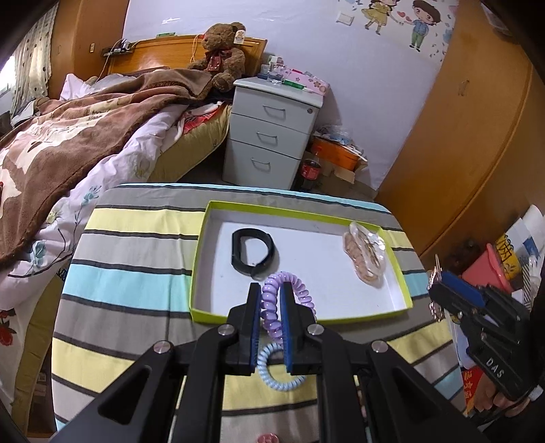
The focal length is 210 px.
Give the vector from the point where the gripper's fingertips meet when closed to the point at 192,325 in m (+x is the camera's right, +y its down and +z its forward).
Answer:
(-0.077, 0.057, 0.056)

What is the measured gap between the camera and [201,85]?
793 millimetres

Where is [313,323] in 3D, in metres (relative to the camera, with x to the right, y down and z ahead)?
(0.019, 0.039, 0.084)

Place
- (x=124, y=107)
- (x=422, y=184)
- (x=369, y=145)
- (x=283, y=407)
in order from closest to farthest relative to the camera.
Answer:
(x=283, y=407) < (x=124, y=107) < (x=422, y=184) < (x=369, y=145)

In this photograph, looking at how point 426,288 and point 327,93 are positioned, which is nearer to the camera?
point 426,288

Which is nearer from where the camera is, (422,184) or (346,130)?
(422,184)

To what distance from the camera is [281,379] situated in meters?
0.171

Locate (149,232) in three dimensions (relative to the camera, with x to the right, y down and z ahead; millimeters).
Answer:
(-158, -2, 244)

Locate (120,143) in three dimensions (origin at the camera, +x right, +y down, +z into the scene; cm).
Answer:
(-43.4, -26.6, 45.2)

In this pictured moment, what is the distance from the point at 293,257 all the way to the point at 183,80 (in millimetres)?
973

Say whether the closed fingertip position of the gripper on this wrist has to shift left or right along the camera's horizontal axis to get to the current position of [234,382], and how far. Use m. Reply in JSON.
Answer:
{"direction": "left", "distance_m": 0.033}

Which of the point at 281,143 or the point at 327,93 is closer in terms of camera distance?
the point at 281,143

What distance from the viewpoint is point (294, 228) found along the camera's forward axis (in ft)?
1.006

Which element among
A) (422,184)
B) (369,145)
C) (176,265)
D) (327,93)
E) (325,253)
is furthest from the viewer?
(369,145)

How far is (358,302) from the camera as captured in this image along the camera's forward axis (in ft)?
0.816

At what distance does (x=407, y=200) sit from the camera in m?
0.917

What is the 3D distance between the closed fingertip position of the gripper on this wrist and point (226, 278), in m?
0.111

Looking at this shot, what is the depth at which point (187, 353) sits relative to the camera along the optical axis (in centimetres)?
6.6

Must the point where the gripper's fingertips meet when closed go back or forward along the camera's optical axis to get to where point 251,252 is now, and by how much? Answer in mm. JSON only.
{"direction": "forward", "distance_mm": 131}

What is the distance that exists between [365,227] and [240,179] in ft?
2.966

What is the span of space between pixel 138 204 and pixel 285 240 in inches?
8.95

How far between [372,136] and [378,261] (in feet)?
4.048

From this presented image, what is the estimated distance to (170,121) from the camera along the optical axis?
2.000 feet

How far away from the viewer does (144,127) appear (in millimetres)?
499

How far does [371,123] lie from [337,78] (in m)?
0.363

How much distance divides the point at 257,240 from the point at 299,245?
6.0cm

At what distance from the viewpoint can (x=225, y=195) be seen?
12.70 inches
